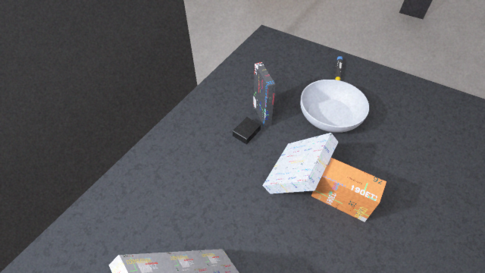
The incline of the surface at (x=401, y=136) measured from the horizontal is 0 degrees.
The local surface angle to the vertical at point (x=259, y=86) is 0 degrees.
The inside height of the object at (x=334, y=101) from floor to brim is 3.9 centimetres.
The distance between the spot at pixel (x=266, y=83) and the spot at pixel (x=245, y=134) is 12.0 centimetres.
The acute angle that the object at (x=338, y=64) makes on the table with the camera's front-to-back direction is 15 degrees.
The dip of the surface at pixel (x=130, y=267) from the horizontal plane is 59 degrees.
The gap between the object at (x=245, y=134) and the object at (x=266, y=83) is 1.2 centimetres.
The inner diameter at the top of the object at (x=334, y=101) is 14.2 centimetres.
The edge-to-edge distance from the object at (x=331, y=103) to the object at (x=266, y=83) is 6.7 centimetres.
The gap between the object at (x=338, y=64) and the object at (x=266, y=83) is 19.7 centimetres.
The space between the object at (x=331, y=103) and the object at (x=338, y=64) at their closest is 2.9 centimetres.
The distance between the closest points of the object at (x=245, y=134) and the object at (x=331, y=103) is 9.6 centimetres.
